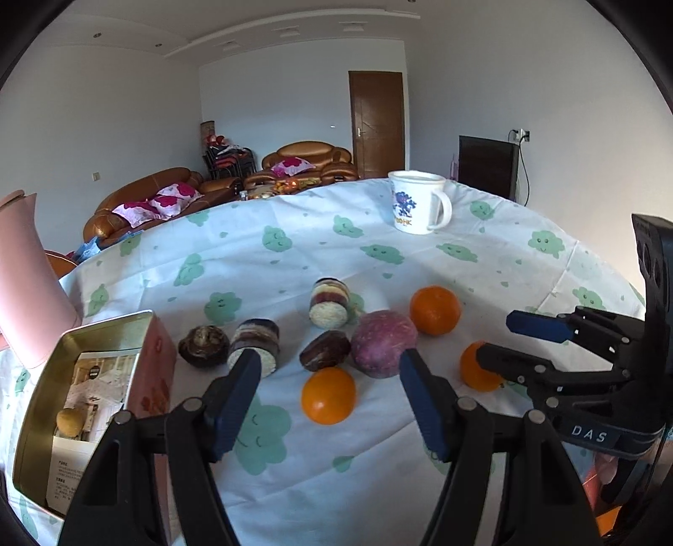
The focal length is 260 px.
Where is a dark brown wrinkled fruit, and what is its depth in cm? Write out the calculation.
Pixel: (330, 347)
Edge pixels: (301, 363), (348, 340)
Size in the image = sqrt((348 - 301)**2 + (363 - 340)**2) = 52 px
Physical size ~ 3.8 cm
Distance = focal length * physical size / size in the image = 260 * 3.8 / 52 = 19.0 cm
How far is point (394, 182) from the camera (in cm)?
38.7
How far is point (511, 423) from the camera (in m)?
0.061
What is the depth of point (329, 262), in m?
0.337
